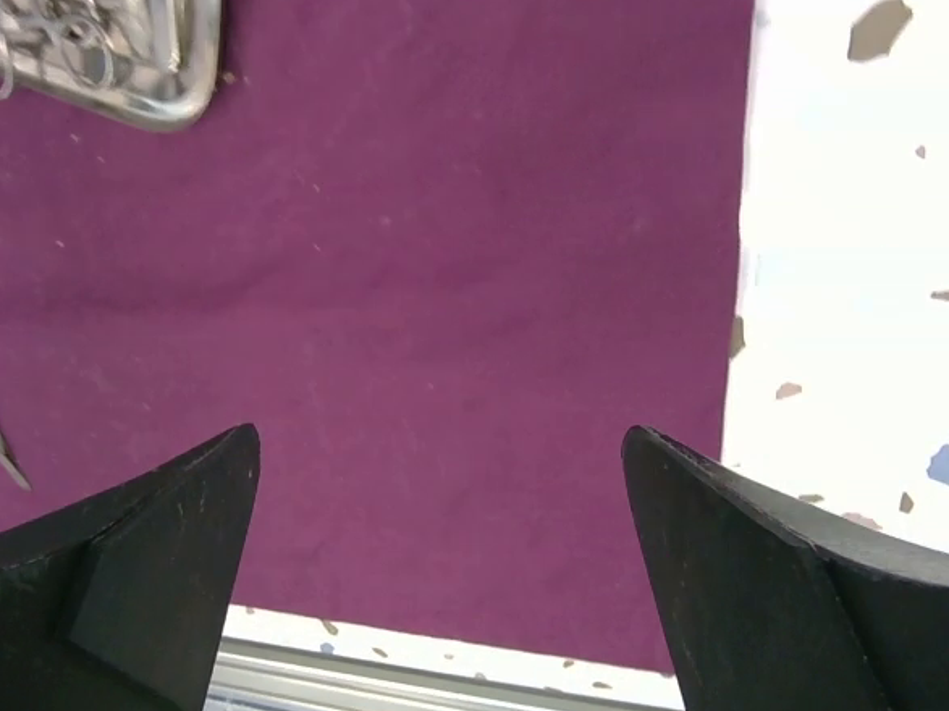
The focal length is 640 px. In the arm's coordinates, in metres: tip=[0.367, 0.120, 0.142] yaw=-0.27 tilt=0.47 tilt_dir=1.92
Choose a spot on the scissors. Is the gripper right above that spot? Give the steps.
Scissors: at (68, 28)
Going straight down, the gripper lands at: (532, 260)
Gap right in the picture: about -0.197 m
Gap up in the picture: about 0.085 m
Picture right, in the arm's axes = (cos(yaw), sin(yaw)) = (cos(-0.27), sin(-0.27)) = (0.964, -0.267)
Picture up, in the arm's axes = (-sin(yaw), cos(yaw)) = (0.267, 0.964)
Move = gap right * picture right + gap up * picture up = -0.197 * (0.964, -0.267) + 0.085 * (0.267, 0.964) = (-0.167, 0.135) m
New position = tip + move = (0.367, 0.120) + (-0.167, 0.135) = (0.200, 0.255) m
Distance to move = sqrt((-0.167)^2 + 0.135^2) = 0.215 m
Lined up (within 0.02 m)? 0.215 >= 0.02, so no
